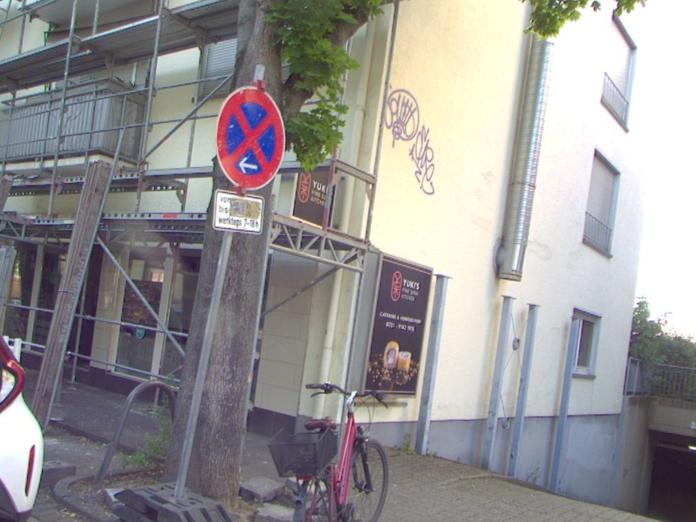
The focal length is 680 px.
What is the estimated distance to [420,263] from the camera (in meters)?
8.96

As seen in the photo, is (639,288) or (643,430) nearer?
(639,288)

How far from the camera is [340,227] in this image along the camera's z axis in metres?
8.04

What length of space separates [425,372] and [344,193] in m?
2.73

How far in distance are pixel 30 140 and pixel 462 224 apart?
281 inches

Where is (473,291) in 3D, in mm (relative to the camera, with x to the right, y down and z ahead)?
(1848, 456, 10252)

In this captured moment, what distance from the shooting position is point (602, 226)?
49.9ft

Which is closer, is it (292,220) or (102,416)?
(292,220)

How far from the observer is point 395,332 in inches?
318

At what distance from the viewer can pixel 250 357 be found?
519 centimetres

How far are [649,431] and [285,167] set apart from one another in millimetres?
19603

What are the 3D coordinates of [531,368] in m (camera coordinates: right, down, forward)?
(3.08, 1.75, 11.61)

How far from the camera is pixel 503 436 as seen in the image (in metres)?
11.4

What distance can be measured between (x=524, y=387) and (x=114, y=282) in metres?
6.93

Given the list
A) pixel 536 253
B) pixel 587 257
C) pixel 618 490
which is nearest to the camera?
pixel 536 253

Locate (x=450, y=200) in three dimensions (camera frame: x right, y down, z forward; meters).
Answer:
(1.39, -0.78, 9.53)

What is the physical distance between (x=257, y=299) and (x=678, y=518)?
73.8 feet

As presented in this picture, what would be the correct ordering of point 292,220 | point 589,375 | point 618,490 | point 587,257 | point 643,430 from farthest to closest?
point 643,430
point 618,490
point 589,375
point 587,257
point 292,220

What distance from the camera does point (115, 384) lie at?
1012cm

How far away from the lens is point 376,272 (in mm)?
7827

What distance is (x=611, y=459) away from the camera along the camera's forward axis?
16942mm

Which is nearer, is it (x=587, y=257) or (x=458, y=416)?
(x=458, y=416)

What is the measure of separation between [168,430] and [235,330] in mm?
3403
